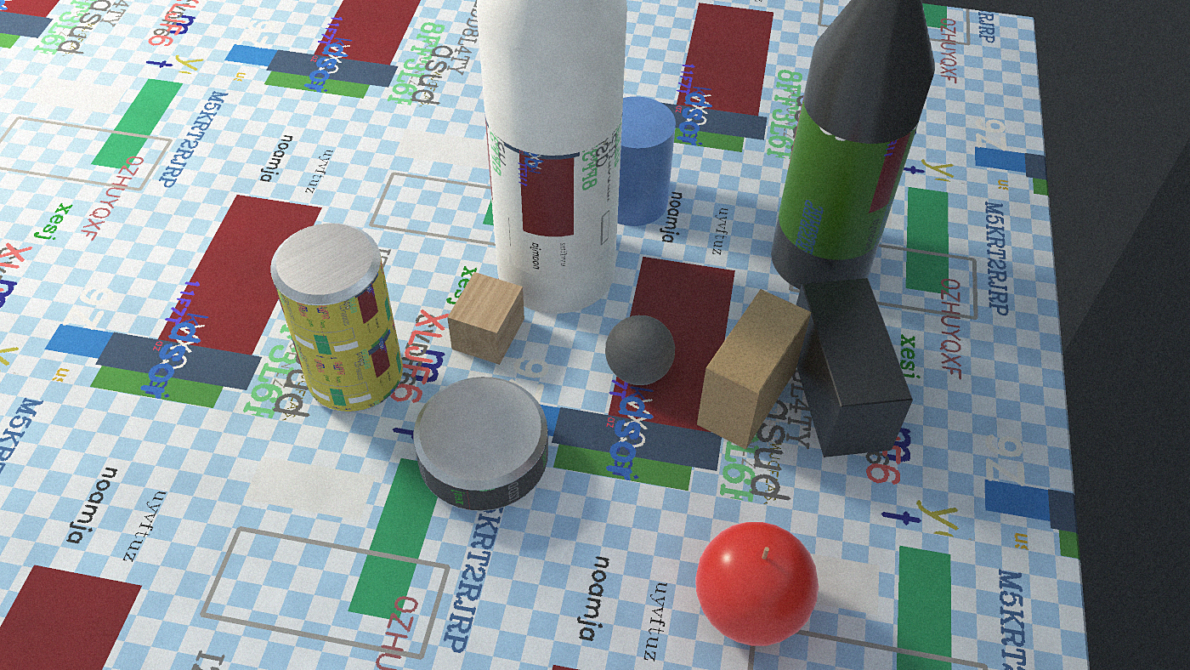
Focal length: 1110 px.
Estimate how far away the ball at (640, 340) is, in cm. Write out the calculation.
Real size ≈ 4.6 cm
Edges: (640, 315), (640, 384)
Size in the image = 384 − 315 = 69 px
Depth = focal length × real size ÷ size in the image = 1110 × 4.6 ÷ 69 = 74.0 cm
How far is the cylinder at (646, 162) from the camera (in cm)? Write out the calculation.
Real size ≈ 9.5 cm
Edges: (644, 224), (649, 99)
Size in the image = √((649 − 644)² + (224 − 99)²) = 125 px
Depth = focal length × real size ÷ size in the image = 1110 × 9.5 ÷ 125 = 84.4 cm
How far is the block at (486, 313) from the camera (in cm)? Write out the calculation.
Real size ≈ 5.6 cm
Edges: (473, 356), (498, 279)
Size in the image = √((498 − 473)² + (356 − 279)²) = 81 px
Depth = focal length × real size ÷ size in the image = 1110 × 5.6 ÷ 81 = 76.7 cm
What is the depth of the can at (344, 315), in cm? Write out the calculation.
Real size ≈ 6.4 cm
Edges: (290, 333), (389, 301)
Size in the image = √((389 − 290)² + (333 − 301)²) = 104 px
Depth = focal length × real size ÷ size in the image = 1110 × 6.4 ÷ 104 = 68.3 cm
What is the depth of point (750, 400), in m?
0.69
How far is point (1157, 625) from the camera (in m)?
1.01
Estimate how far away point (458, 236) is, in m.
0.85
